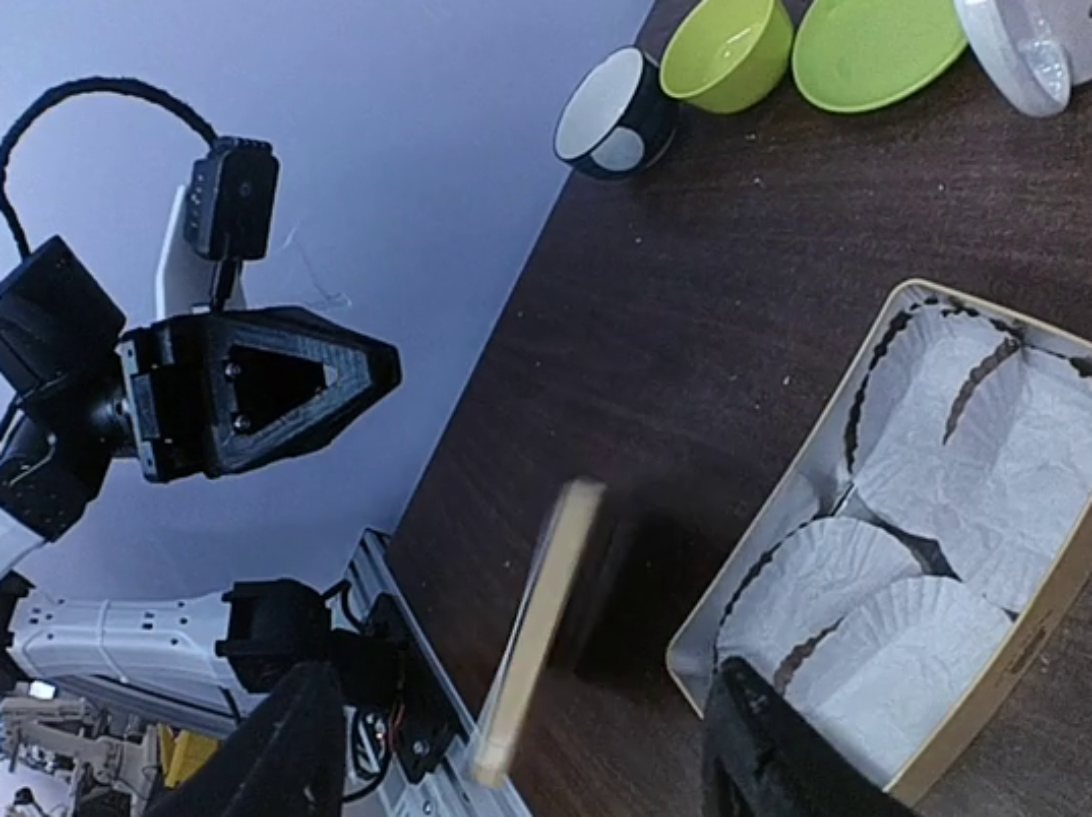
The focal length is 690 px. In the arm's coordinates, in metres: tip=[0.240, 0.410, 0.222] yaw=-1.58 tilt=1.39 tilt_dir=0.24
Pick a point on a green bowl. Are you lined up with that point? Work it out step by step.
Green bowl: at (731, 78)
Going straight down, the gripper lands at: (965, 738)
Error right in the image ≈ 0.043 m (measured parallel to the ground, though from here the point appears left of the landing spot)
Error up in the image ≈ 0.386 m
Image right, in the arm's axes = (cos(yaw), sin(yaw)) = (cos(-1.58), sin(-1.58)) = (-0.009, -1.000)
Image up, in the arm's axes = (-sin(yaw), cos(yaw)) = (1.000, -0.009)
Move = error right × image right + error up × image up = 0.043 × (-0.009, -1.000) + 0.386 × (1.000, -0.009) = (0.386, -0.046) m
New position = tip + move = (0.240, 0.410) + (0.386, -0.046) = (0.626, 0.364) m
Length of the move = √(0.386² + (-0.046)²) = 0.389 m
Lined up (within 0.02 m)? 0.389 ≥ 0.02, so no
